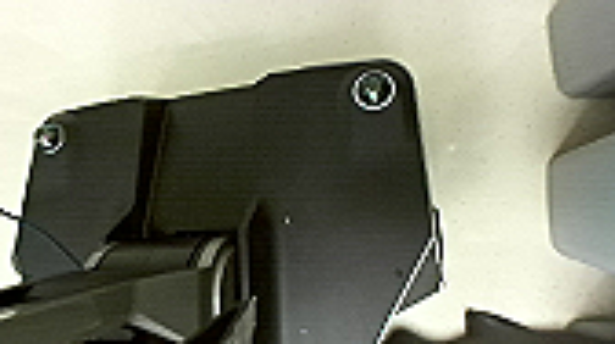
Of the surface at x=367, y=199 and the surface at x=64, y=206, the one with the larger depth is the surface at x=64, y=206.
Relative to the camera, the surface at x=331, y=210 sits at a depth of 0.422 meters.
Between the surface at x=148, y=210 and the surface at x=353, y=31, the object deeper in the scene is the surface at x=353, y=31.
